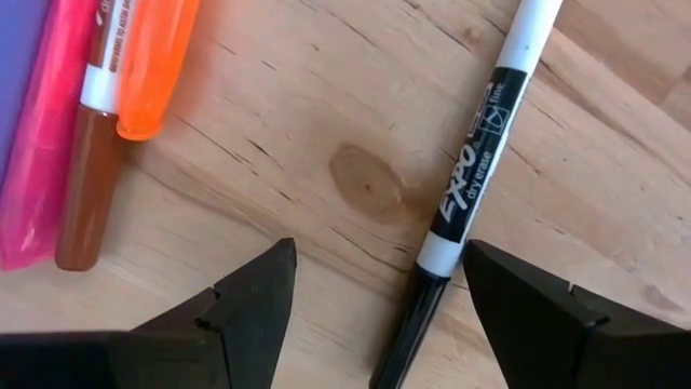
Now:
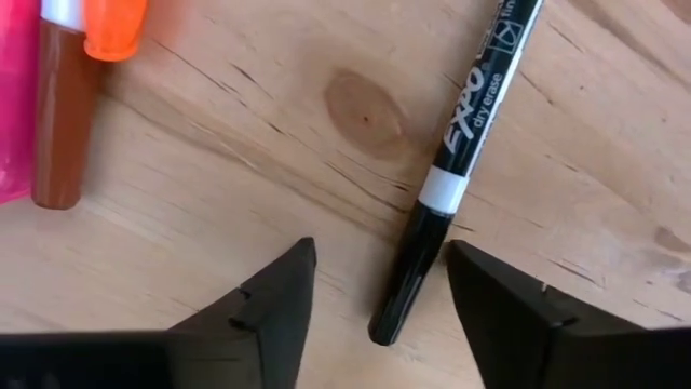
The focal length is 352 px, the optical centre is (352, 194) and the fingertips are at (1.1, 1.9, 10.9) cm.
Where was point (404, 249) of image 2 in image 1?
[404, 306]
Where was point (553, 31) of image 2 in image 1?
[537, 111]
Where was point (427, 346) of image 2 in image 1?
out of view
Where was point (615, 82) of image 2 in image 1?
[595, 154]
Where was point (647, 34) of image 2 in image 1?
[621, 113]
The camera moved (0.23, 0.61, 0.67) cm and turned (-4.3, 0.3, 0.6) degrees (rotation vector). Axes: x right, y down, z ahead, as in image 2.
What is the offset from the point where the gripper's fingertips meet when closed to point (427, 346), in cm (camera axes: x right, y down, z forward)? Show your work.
Same point in image 1: out of view, so can't triangulate
Depth ≈ 12.4 cm
Right of the camera = (x − centre x) × depth / focal length = (427 − 352) × 12.4 / 352 = 2.6 cm
Down from the camera = (y − centre y) × depth / focal length = (346 − 194) × 12.4 / 352 = 5.4 cm
Offset = (right, down, depth) − fingertips = (2.6, 5.4, 12.4) − (1.1, 1.9, 10.9) = (1.5, 3.5, 1.5) cm
Would the fingertips close on that exact spot? no
